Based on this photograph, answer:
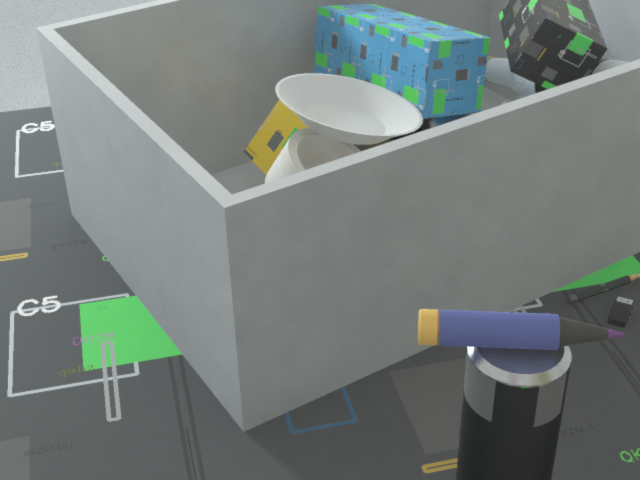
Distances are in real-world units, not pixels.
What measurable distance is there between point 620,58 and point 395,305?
46.9 cm

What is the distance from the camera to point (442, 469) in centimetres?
77.2

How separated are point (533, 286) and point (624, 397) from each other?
0.482 feet

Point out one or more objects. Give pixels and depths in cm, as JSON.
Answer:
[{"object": "box", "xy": [404, 56], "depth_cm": 97.5}]

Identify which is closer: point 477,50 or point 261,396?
point 261,396

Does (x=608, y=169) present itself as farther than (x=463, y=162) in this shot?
Yes

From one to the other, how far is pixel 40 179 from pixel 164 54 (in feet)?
0.774

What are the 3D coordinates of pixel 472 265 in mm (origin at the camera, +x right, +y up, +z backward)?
(136, -23, -870)

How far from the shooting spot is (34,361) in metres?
0.887

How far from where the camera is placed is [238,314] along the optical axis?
29.22 inches

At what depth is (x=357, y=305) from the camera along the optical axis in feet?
2.663

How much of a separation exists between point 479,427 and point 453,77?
52.6cm

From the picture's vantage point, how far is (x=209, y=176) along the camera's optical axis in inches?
28.41

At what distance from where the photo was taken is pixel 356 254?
0.781 meters

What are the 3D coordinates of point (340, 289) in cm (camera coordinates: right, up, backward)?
(1.7, -4.0, -79.1)

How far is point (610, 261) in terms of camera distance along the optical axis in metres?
0.990

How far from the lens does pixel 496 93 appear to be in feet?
4.320
